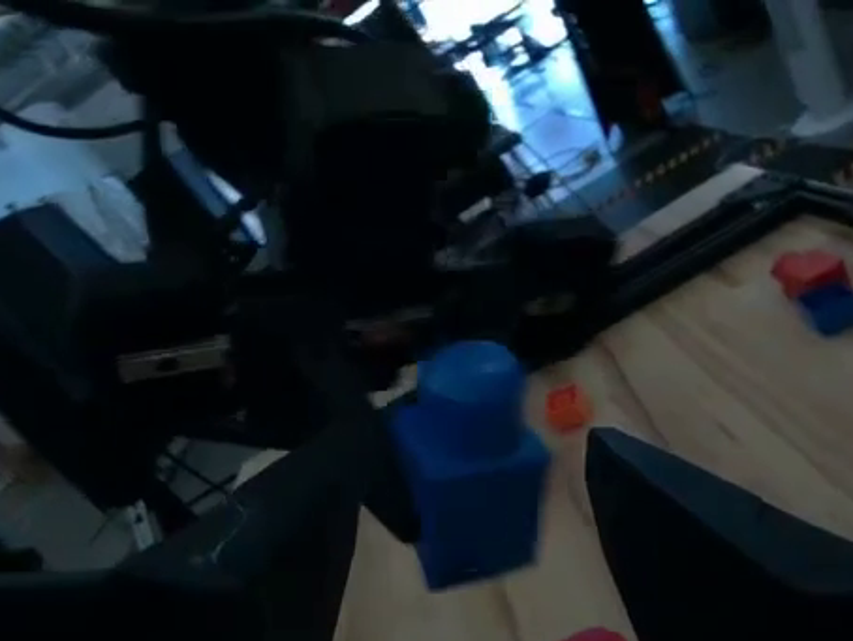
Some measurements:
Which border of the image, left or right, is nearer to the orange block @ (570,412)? right
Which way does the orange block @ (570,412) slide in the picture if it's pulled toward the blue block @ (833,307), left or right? right
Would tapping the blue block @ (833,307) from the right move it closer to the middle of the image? yes
